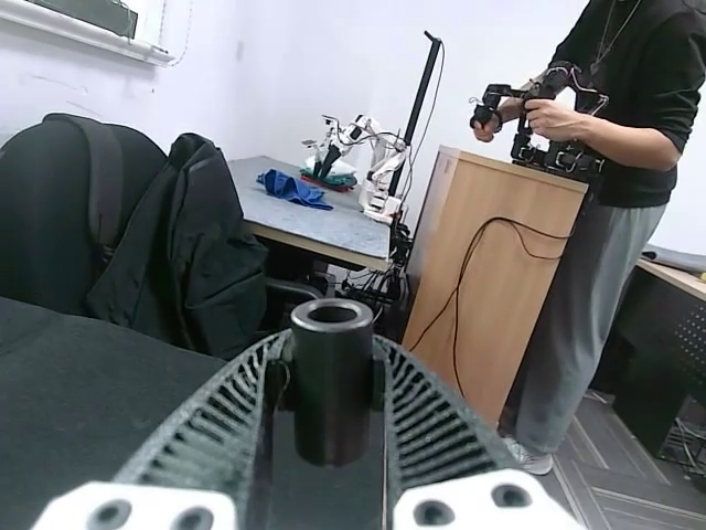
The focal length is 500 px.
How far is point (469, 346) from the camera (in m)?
1.128
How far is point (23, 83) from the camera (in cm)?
76.8
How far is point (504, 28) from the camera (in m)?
1.720
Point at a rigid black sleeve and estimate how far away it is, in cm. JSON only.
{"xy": [331, 410], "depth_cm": 12.0}
